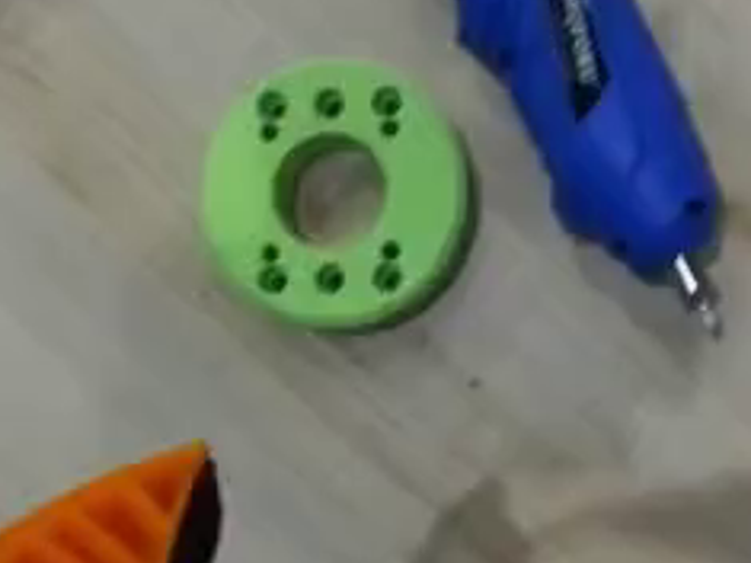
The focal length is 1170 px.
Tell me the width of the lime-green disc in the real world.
about 3.4 inches
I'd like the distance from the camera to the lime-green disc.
about 15.1 inches
